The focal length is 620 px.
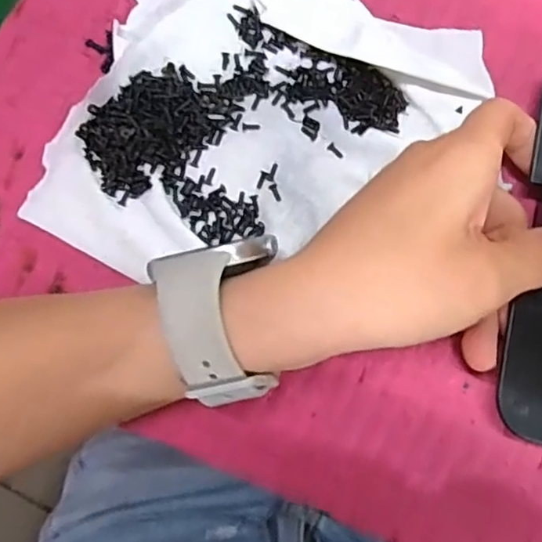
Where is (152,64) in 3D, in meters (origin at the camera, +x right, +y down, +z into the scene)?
(-0.054, -0.095, 0.282)

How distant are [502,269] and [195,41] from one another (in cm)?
17.5

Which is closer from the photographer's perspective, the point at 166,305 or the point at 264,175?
the point at 166,305

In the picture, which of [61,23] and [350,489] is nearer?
[350,489]

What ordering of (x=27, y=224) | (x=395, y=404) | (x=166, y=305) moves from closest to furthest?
1. (x=166, y=305)
2. (x=395, y=404)
3. (x=27, y=224)

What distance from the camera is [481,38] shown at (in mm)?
266

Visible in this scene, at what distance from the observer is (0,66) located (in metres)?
0.30

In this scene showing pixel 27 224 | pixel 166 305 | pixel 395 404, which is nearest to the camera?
pixel 166 305

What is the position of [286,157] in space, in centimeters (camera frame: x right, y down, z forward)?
(0.7, -5.1, 27.3)

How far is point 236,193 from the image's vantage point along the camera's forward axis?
27.6 centimetres

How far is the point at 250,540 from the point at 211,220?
241mm

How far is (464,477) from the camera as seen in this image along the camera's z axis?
260mm

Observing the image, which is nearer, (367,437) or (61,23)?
(367,437)

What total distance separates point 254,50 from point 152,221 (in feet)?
0.30

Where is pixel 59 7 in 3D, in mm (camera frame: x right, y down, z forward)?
(-98, -124, 291)

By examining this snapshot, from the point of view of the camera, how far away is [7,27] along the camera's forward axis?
29.6 centimetres

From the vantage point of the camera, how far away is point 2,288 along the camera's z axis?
0.29 m

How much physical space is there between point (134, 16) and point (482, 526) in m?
0.27

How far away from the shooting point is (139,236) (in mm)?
280

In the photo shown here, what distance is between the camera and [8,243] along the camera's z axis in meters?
0.29

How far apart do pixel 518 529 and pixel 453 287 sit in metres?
0.12

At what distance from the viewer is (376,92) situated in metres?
0.27
